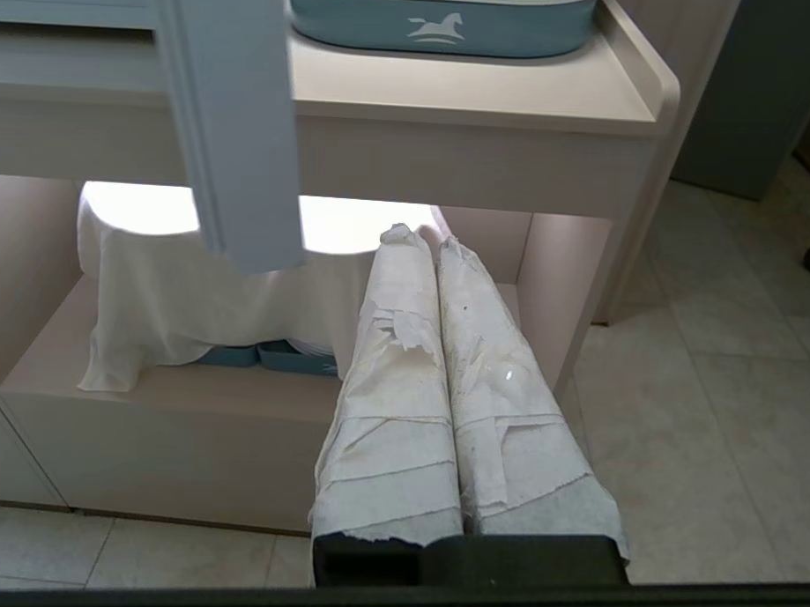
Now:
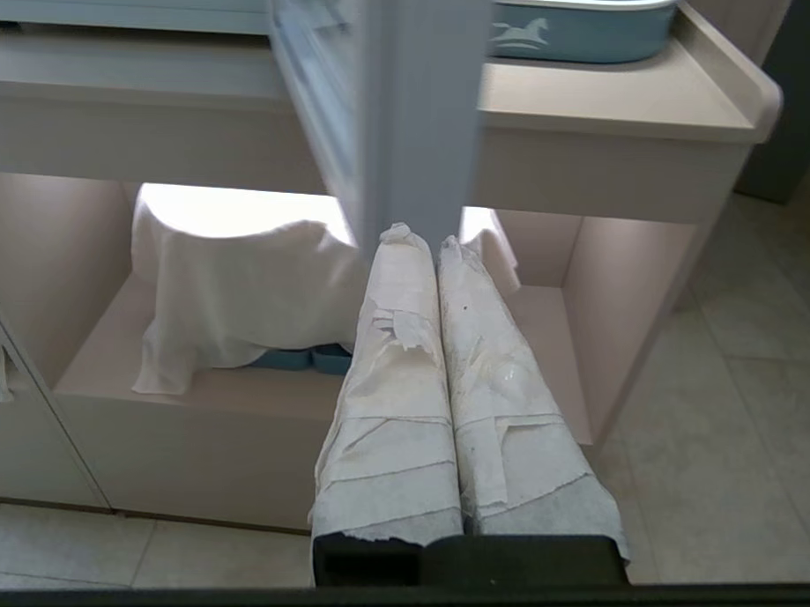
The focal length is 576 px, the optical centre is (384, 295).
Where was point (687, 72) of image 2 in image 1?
[606, 66]
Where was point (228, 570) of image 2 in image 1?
[185, 568]
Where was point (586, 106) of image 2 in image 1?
[493, 100]
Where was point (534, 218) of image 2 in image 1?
[481, 215]
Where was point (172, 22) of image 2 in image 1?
[90, 18]
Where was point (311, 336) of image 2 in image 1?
[256, 332]
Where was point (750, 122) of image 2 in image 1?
[653, 116]
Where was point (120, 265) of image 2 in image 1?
[73, 263]
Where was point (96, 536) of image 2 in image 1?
[54, 534]
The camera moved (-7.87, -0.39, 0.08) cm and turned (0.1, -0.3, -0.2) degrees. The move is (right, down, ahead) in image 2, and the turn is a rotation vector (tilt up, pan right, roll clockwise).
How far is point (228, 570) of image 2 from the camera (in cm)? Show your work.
In image 1: (185, 568)
Lens distortion: small
Without the rotation = (185, 568) rotated by (-0.1, 0.3, 0.2) degrees = (187, 568)
Parallax in x = 187 - 228 = -41 px
Pixels from centre = 187 - 384 = -197 px
Depth = (focal length * move right - pixels from centre * move ahead) / parallax = (576 * (-7.87) - (-197) * 0.08) / (-41) = (-4533.12 - (-15.76)) / (-41) = -4517.36 / (-41) = 110.2 cm
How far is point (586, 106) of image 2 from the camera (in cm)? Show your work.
In image 1: (493, 100)
Lens distortion: small
Without the rotation = (493, 100) rotated by (-0.1, 0.3, 0.2) degrees = (497, 101)
Parallax in x = 497 - 586 = -89 px
Pixels from centre = 497 - 384 = 113 px
Depth = (focal length * move right - pixels from centre * move ahead) / parallax = (576 * (-7.87) - 113 * 0.08) / (-89) = (-4533.12 - 9.04) / (-89) = -4542.16 / (-89) = 51.0 cm
